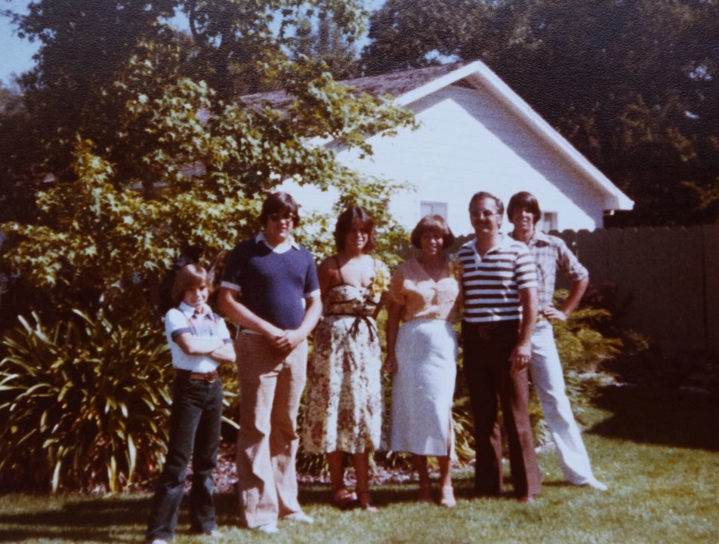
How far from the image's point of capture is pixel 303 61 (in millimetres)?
8609

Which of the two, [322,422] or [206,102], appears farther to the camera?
[206,102]

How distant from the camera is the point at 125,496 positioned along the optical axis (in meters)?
6.29

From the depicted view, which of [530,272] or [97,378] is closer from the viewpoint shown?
[530,272]

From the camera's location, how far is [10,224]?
7801mm

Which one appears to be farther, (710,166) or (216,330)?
(710,166)

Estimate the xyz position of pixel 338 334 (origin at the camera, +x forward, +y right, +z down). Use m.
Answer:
(5.59, -0.13, 0.40)

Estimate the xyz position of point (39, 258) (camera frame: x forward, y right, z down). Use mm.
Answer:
(7395, -2731, -116)

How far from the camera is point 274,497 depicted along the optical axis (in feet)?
17.2

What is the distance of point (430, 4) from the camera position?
94.6 ft

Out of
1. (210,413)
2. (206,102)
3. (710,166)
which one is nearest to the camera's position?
(210,413)

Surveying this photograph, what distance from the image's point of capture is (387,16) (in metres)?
27.9

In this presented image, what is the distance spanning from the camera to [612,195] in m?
18.7

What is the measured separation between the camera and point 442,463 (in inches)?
227

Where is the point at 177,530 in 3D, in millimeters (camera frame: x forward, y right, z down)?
(5238, -1099, 1562)

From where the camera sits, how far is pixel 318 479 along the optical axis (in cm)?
681

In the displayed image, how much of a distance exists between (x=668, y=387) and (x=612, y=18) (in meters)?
19.2

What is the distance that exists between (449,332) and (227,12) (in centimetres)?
443

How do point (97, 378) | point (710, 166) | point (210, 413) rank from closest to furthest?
point (210, 413), point (97, 378), point (710, 166)

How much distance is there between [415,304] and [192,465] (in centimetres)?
174

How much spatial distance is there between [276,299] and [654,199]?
71.2 ft

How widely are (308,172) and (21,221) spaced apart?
9.71 ft

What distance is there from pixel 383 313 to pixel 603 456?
89.6 inches
